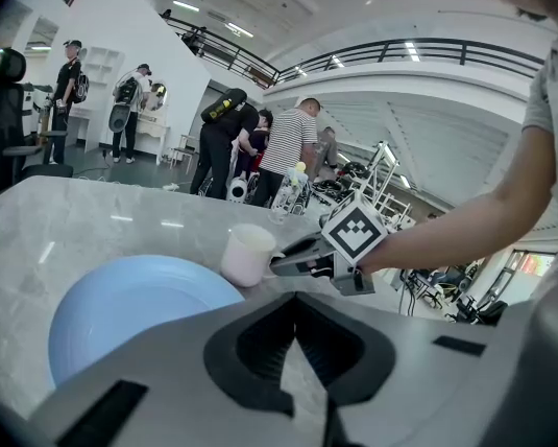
Depth estimate for point (214, 77), please.

Estimated at 3.22 m.

If I'm looking through this camera, how far away is point (268, 220)?

0.60 m, roughly.

Is point (272, 94) farther from the camera than point (185, 115)? True or false?

True

In this picture, how far from the camera is point (261, 90)?

Close to 4.01 m.

Q: distance between point (268, 220) and point (185, 115)?

Close to 3.54 m.

I'd like the distance from the camera to point (333, 197).

It's roughly 2.15 m from the lens.

